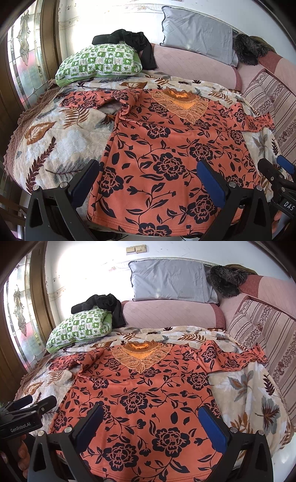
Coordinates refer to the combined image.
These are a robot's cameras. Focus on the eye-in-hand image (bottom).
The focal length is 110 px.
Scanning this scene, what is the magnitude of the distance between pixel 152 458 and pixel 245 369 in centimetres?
46.6

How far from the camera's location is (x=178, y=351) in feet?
1.58

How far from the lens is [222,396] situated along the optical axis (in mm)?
285

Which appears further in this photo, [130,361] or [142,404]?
[130,361]

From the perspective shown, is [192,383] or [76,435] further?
[192,383]

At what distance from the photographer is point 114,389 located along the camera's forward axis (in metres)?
0.33

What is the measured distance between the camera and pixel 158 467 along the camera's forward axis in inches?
6.54

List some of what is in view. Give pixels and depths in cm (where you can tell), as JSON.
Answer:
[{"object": "striped cushion", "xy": [262, 328]}, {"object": "grey pillow", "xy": [171, 283], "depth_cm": 61.1}]

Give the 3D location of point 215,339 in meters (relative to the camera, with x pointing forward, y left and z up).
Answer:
(0.564, -0.381, 0.186)

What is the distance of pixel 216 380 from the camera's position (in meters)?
0.34

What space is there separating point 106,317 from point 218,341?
0.72m

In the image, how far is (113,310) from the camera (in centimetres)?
68.9

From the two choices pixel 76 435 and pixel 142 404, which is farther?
pixel 142 404

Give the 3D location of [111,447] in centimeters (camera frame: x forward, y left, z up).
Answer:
(20.0, 8.5, -16.7)

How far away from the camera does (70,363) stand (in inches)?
15.88

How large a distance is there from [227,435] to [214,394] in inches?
10.79

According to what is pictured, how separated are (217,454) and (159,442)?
13.5 cm

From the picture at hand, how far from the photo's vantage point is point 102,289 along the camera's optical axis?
2.431 ft
